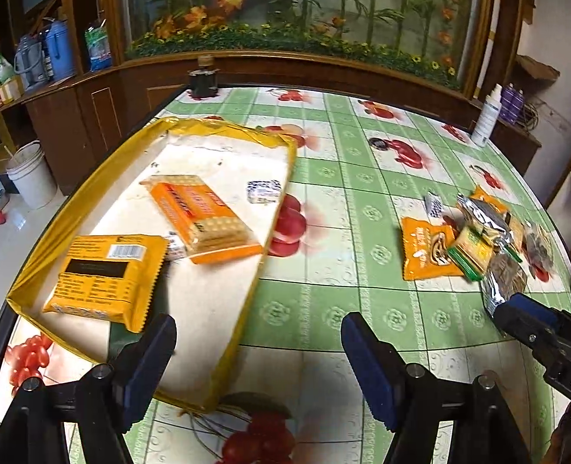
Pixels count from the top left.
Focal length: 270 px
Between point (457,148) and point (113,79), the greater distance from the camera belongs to point (113,79).
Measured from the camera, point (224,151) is 330 mm away.
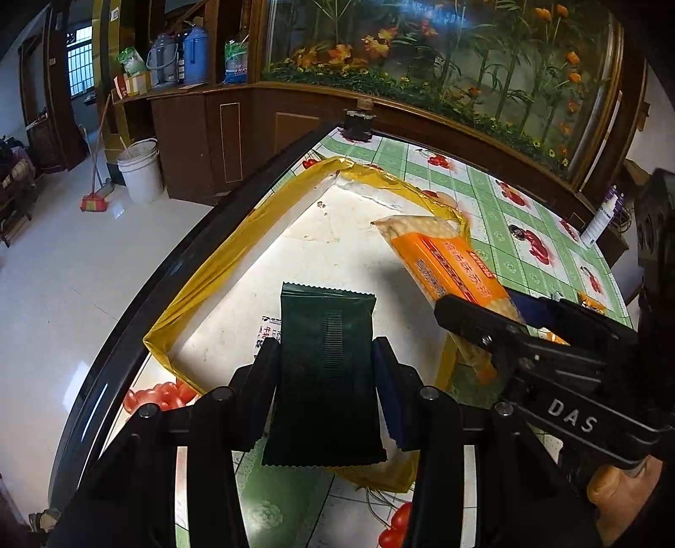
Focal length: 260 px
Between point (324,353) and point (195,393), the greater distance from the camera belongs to point (195,393).
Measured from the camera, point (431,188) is 388 mm away.
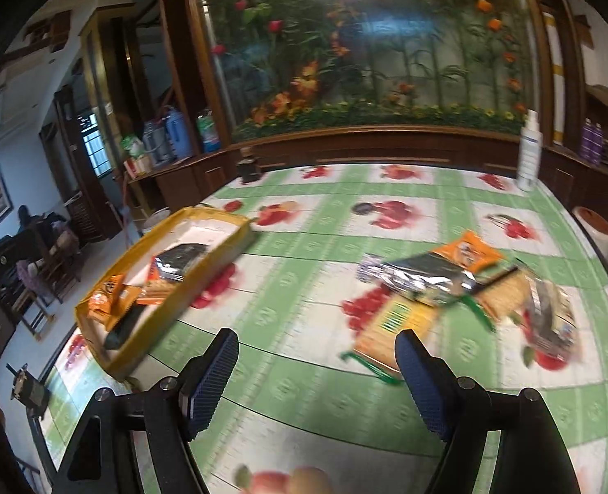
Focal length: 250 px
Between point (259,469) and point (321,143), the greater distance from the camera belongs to point (321,143).
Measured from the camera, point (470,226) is 307 mm away.
